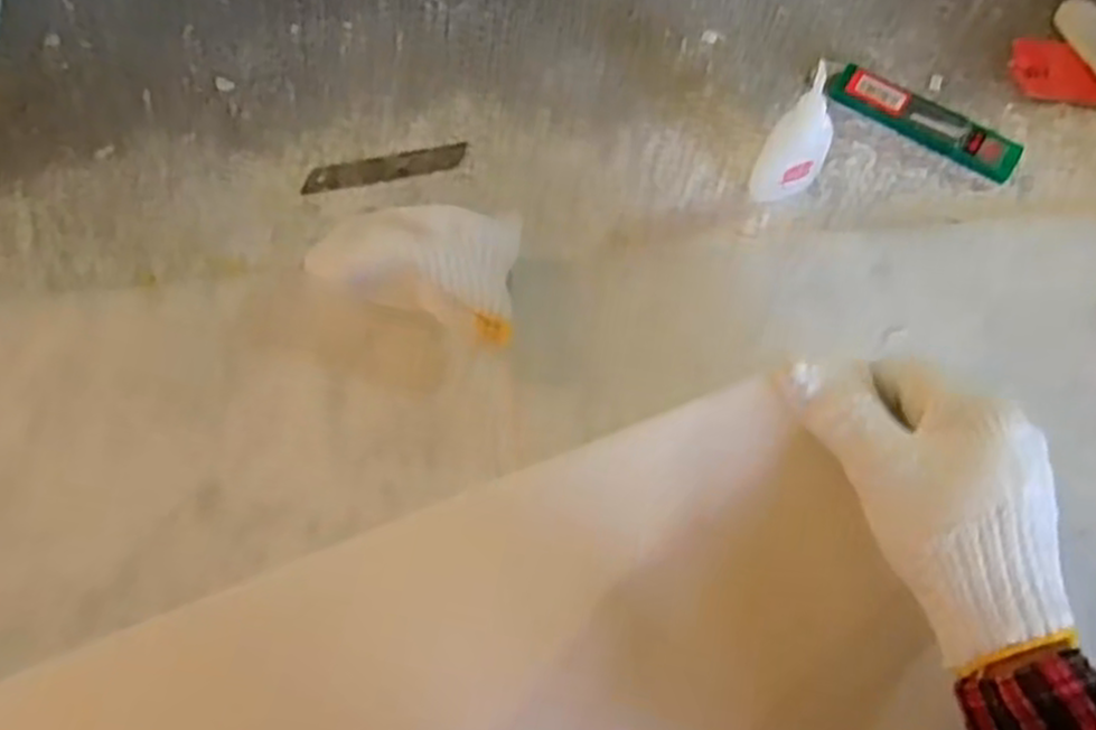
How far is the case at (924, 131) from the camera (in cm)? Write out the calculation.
Edges: (828, 75), (1016, 170)
Real size ~ 12.5 cm
Size in pixels = sqrt((1016 - 828)**2 + (170 - 75)**2) = 211 px
Focal length ~ 830 px
Distance from the camera = focal length * real size / size in pixels = 830 * 12.5 / 211 = 49.2 cm
